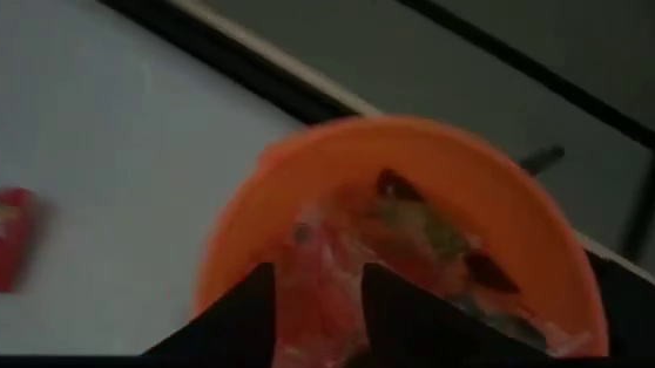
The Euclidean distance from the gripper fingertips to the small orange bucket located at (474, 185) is 9.9 centimeters.
